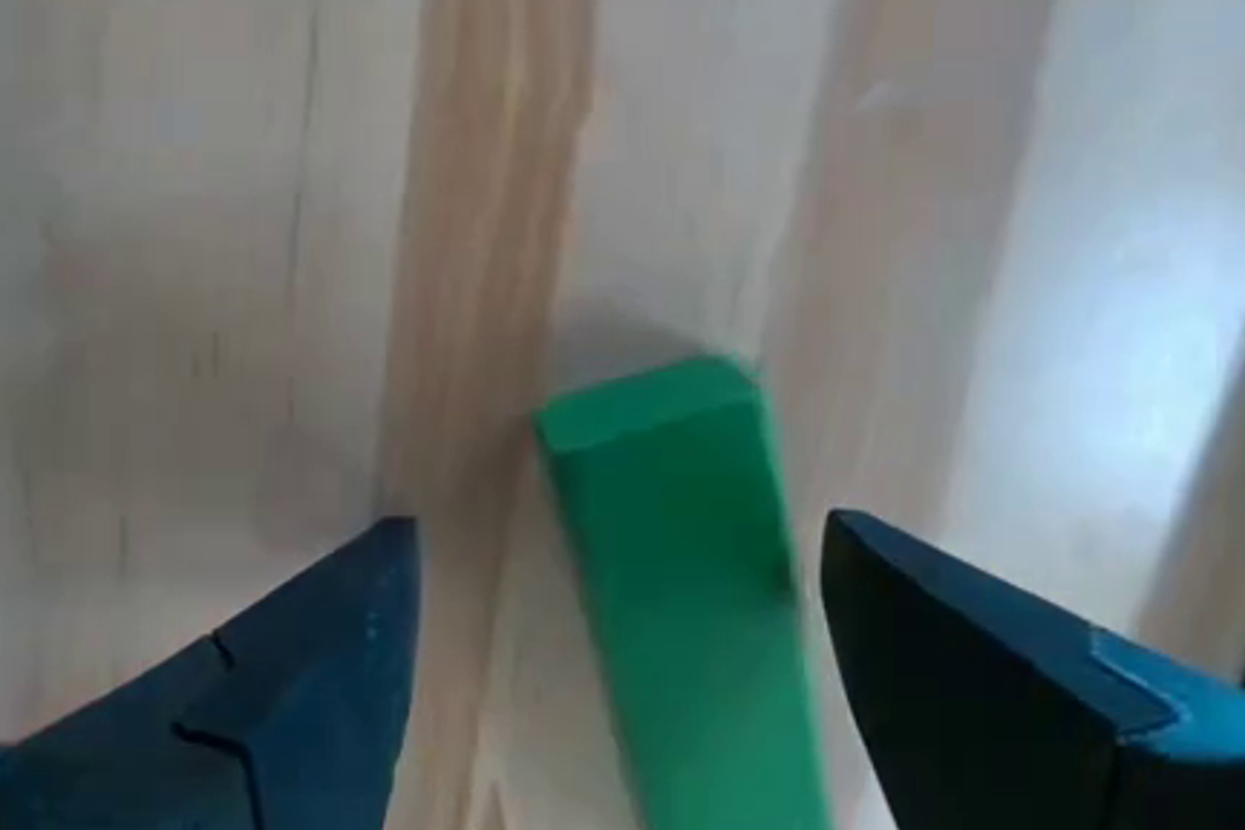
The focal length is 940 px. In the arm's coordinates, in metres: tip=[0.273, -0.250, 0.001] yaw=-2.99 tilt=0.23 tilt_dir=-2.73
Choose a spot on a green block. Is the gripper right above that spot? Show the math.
Green block: pixel (684, 623)
Spot straight below the gripper: (633, 547)
Error right in the picture ≈ 0.006 m
Error up in the picture ≈ -0.009 m
Picture right, in the arm's axes = (cos(yaw), sin(yaw)) = (cos(-2.99), sin(-2.99)) = (-0.989, -0.151)
Picture up, in the arm's axes = (-sin(yaw), cos(yaw)) = (0.151, -0.989)
Move = error right · picture right + error up · picture up = 0.006 · (-0.989, -0.151) + (-0.009) · (0.151, -0.989) = (-0.007, 0.008) m
Goal = tip + move = (0.273, -0.250) + (-0.007, 0.008) = (0.266, -0.242) m
Distance to move = √((-0.007)² + 0.008²) = 0.011 m
Lined up (within 0.02 m)? 0.011 < 0.02, so yes
